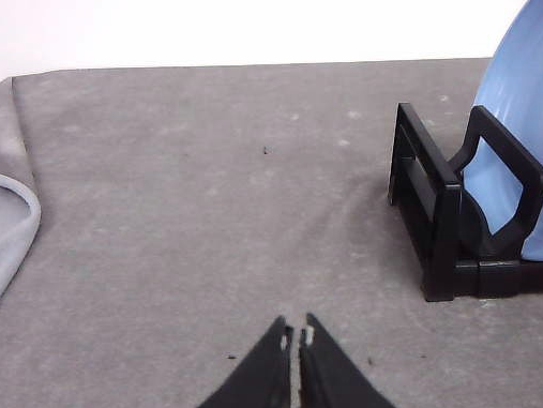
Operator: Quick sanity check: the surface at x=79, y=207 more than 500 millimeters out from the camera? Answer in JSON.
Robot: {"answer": false}
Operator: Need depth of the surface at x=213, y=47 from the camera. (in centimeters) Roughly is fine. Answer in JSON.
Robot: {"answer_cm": 68}
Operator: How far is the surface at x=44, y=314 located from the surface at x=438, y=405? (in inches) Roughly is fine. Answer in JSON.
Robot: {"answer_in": 9}
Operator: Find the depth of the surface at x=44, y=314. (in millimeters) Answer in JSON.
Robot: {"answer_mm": 290}
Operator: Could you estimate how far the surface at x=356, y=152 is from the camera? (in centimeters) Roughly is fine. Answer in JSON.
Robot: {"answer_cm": 45}
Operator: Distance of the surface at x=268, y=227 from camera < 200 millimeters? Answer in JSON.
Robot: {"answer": false}
